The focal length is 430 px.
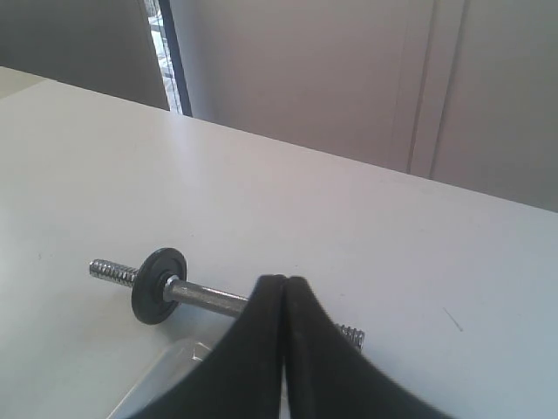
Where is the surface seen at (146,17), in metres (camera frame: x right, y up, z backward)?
(-0.432, 0.569, -1.429)

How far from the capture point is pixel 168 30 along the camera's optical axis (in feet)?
4.812

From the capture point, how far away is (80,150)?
0.872 meters

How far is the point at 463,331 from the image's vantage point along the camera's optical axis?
1.633 feet

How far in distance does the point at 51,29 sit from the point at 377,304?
5.946 feet

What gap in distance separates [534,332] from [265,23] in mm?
1038

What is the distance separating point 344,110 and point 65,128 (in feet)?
2.423

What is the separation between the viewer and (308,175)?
0.755 m

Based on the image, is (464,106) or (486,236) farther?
(464,106)

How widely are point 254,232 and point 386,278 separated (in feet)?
0.669

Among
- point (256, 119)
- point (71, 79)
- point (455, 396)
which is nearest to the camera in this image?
point (455, 396)

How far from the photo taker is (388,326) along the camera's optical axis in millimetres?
508

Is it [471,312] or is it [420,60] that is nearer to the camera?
[471,312]

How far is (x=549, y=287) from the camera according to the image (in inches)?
21.11

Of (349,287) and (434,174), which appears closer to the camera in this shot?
(349,287)

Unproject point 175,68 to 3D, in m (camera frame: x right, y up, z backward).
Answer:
(-0.368, 0.440, -1.556)

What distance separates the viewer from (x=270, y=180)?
75.1 centimetres

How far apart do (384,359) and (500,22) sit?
76.5 cm

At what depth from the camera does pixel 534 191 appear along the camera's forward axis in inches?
42.57

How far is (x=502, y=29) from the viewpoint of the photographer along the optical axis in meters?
0.906

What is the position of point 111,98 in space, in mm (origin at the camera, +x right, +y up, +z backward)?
(-408, 226, -1060)

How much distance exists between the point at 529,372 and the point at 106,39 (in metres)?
1.651

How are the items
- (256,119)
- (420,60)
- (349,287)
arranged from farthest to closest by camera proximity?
(256,119) → (420,60) → (349,287)
